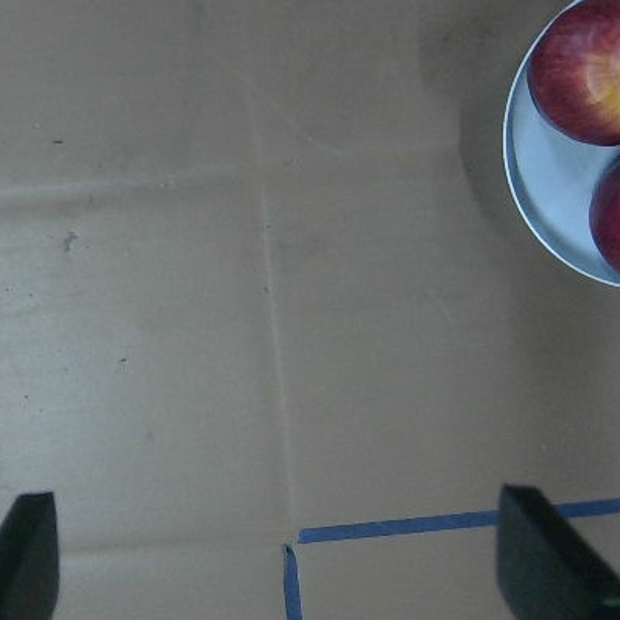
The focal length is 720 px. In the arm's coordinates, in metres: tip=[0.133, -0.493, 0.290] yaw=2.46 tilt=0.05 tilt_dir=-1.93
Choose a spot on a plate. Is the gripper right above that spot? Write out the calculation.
Plate: at (553, 169)
Going straight down, the gripper lands at: (250, 313)
Offset right in the image ≈ 0.183 m
Offset up in the image ≈ 0.085 m
Image right, in the arm's axes = (cos(yaw), sin(yaw)) = (cos(2.46), sin(2.46)) = (-0.777, 0.630)
Image up, in the arm's axes = (-sin(yaw), cos(yaw)) = (-0.630, -0.777)
Move = offset right × image right + offset up × image up = 0.183 × (-0.777, 0.630) + 0.085 × (-0.630, -0.777) = (-0.196, 0.049) m
New position = tip + move = (0.133, -0.493) + (-0.196, 0.049) = (-0.063, -0.444) m
Distance to move = √((-0.196)² + 0.049²) = 0.202 m
Lined up (within 0.02 m)? 0.202 ≥ 0.02, so no
